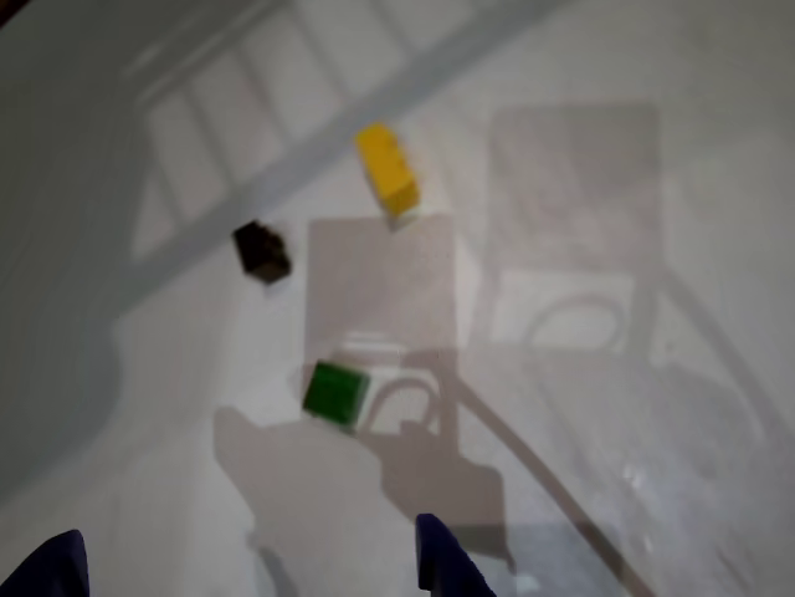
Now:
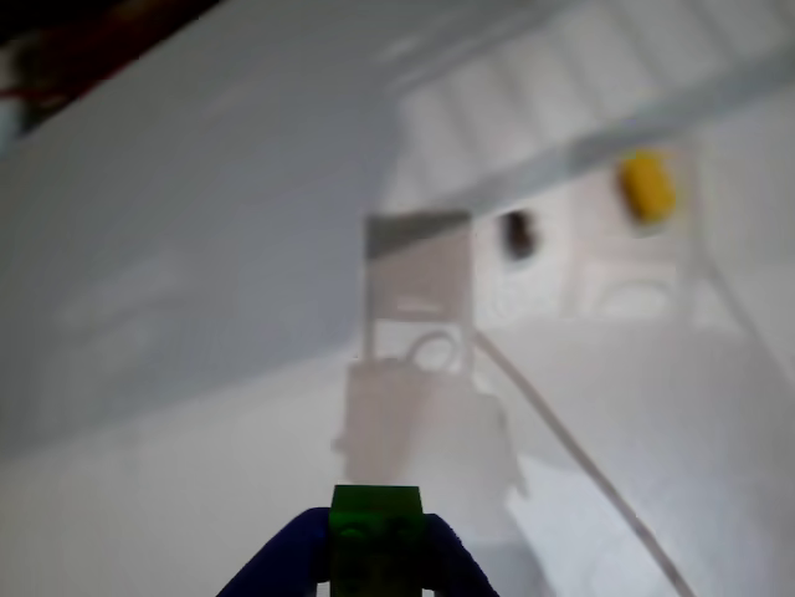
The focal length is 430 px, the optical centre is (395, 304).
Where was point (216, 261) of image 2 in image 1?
out of view
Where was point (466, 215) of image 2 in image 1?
[218, 236]
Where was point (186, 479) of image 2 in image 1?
out of view
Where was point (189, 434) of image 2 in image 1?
out of view
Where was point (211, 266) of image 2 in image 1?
out of view
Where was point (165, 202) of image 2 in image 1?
out of view
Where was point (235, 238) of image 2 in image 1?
out of view
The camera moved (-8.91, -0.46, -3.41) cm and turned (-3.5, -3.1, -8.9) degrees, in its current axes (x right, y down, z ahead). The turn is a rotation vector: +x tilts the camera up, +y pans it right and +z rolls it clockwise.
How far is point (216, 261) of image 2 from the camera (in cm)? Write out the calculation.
Same point in image 1: out of view, so can't triangulate
Estimated depth ≈ 25.2 cm
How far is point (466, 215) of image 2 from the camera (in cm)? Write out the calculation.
Same point in image 1: (218, 236)
Lens distortion: small
With the camera's turn undone = (218, 236) rotated by (3.5, 3.1, 8.9) degrees = (257, 186)
Parallax in x = 257 - 466 = -209 px
Pixels from centre = 257 - 395 = -138 px
Depth = (focal length * move right - pixels from centre * move ahead) / parallax = (430 * (-8.91) - (-138) * (-3.41)) / (-209) = (-3831.3 - 470.58) / (-209) = -4301.88 / (-209) = 20.6 cm
